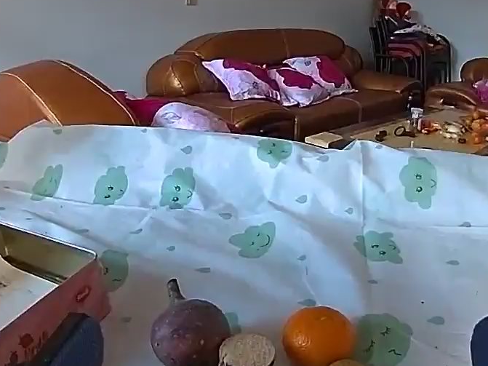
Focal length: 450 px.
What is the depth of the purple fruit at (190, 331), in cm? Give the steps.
True size ≈ 4.1 cm
Endpoints: (158, 317), (220, 345)
Size in pixels = √((220 - 158)² + (345 - 317)²) = 68 px
Distance = focal length · true size / size in pixels = 450 · 4.1 / 68 = 27.1 cm
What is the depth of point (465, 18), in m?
4.060
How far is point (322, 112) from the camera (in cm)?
280.7
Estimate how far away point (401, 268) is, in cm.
39.5
